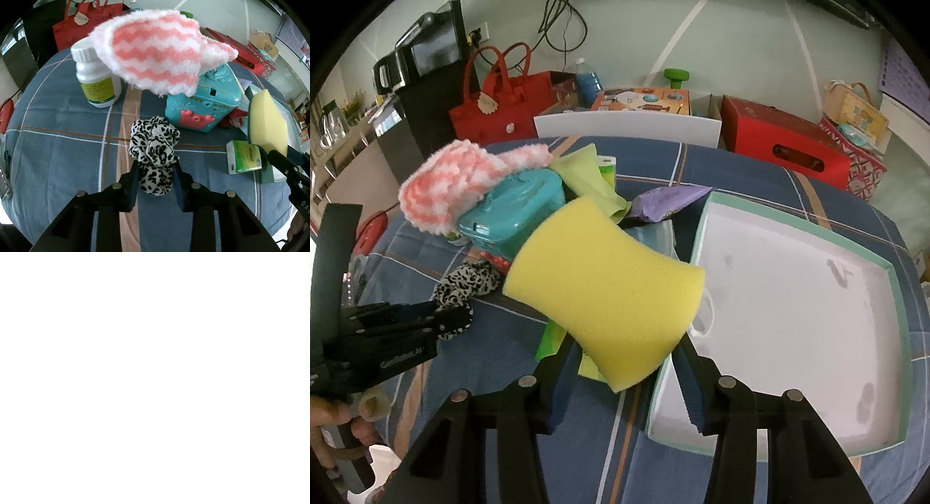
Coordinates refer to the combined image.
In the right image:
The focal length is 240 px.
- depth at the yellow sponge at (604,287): 10.8 centimetres
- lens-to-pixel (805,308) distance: 17.8 centimetres
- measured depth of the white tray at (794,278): 19.7 centimetres
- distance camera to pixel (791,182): 30.4 centimetres
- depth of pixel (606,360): 10.7 centimetres
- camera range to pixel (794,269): 20.3 centimetres
